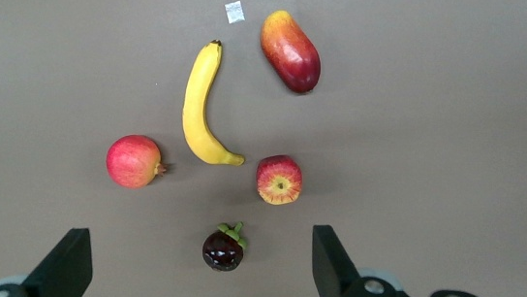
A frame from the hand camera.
The distance between the lens and the small red apple at pixel column 279, row 174 is 20.4 inches.
In the real scene, the small red apple at pixel column 279, row 174 and the curved yellow banana at pixel column 201, row 142 are separated by 4.7 inches, point to point.
Measured across, the small red apple at pixel column 279, row 174 comes to 2.4 inches.
The distance between the lens and the curved yellow banana is 21.7 inches.
